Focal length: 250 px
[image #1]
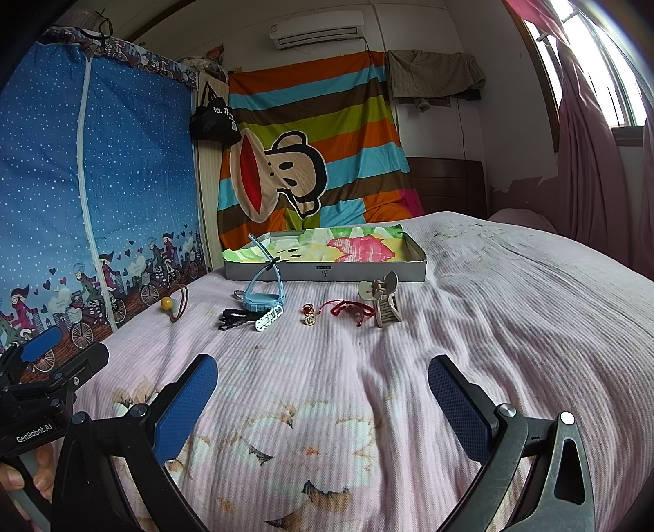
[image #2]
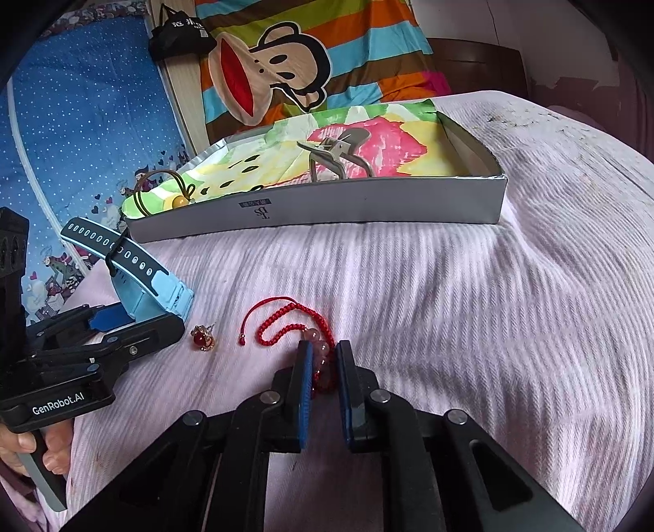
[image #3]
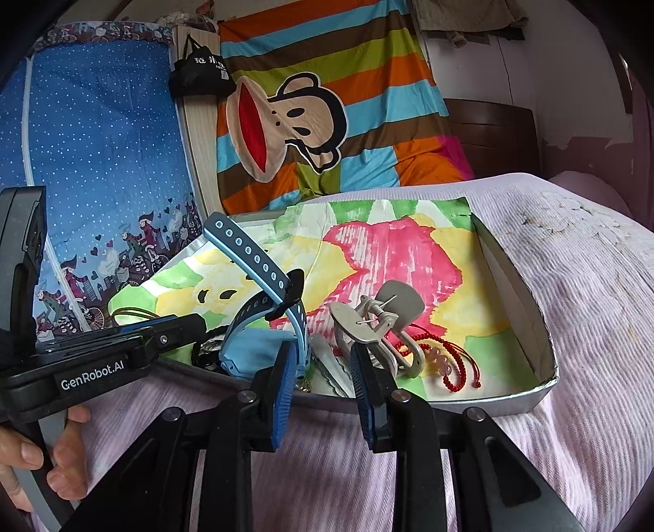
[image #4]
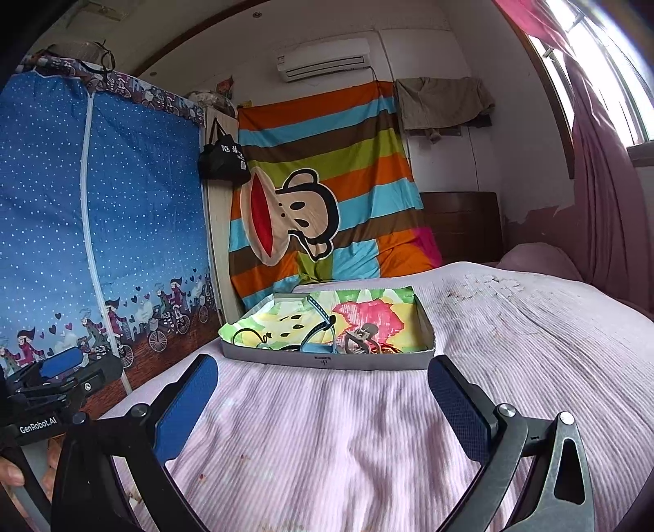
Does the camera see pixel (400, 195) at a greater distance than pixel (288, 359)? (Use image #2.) yes
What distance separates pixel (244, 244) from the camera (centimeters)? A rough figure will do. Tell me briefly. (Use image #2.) Somewhere near 16 cm.
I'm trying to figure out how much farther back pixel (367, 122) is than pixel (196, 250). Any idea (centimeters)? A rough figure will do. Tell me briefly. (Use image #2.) Just about 11 cm.
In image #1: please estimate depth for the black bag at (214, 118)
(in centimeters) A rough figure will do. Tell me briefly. Maybe 110 cm.
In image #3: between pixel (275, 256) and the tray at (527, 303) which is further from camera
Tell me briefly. Pixel (275, 256).
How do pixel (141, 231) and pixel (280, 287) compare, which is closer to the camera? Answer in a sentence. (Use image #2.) It's pixel (280, 287).
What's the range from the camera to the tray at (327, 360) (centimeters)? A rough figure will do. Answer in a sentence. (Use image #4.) Its depth is about 35 cm.
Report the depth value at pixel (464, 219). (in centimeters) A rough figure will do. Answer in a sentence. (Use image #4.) It's 155 cm away.
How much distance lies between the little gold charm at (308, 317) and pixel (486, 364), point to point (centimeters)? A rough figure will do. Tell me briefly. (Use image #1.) About 21 cm apart.
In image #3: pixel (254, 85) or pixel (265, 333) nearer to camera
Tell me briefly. Going with pixel (265, 333).
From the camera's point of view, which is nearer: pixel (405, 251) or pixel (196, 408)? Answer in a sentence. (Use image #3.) Pixel (196, 408) is closer to the camera.
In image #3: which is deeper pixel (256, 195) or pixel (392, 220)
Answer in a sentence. Pixel (256, 195) is the farther one.
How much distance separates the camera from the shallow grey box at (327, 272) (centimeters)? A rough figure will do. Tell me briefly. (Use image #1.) About 39 cm from the camera.
